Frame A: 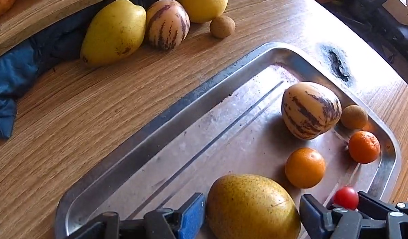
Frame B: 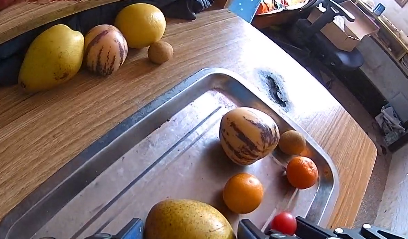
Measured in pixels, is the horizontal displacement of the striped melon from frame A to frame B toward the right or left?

left

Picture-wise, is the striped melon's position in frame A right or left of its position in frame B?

right

